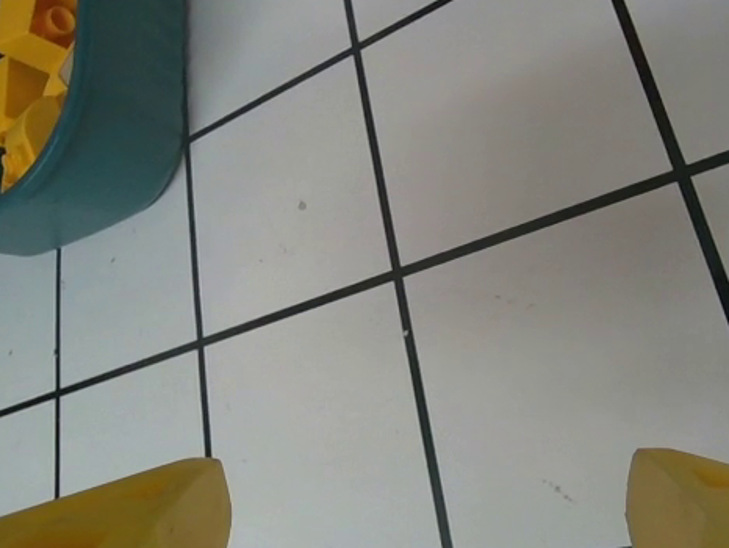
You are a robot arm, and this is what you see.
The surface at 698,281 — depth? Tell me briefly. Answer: Roughly 16.8 centimetres.
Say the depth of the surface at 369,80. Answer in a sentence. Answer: The surface at 369,80 sits about 24.8 centimetres away.
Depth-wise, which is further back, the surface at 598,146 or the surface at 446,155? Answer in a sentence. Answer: The more distant is the surface at 446,155.
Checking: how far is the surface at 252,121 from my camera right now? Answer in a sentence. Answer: The depth is 28.1 centimetres.
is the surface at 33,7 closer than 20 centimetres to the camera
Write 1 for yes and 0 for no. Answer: 0
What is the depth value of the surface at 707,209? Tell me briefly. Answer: Around 17.0 centimetres.
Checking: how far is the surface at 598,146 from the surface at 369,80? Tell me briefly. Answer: Straight line: 9.9 centimetres.
